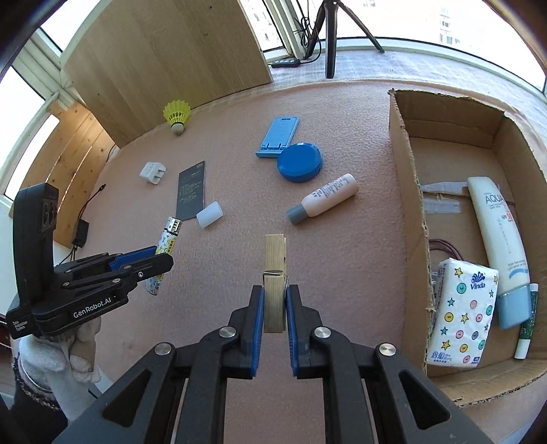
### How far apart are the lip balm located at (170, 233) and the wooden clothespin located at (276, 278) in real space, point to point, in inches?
4.5 in or so.

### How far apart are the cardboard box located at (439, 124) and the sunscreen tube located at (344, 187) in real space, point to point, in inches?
5.7 in or so.

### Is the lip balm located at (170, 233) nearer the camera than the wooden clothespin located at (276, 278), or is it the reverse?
the wooden clothespin

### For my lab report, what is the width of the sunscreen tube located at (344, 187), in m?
It measures about 0.020 m.

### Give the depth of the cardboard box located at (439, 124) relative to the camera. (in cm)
Maybe 15.2 cm.

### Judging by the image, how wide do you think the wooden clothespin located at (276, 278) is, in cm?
Close to 1.4 cm.

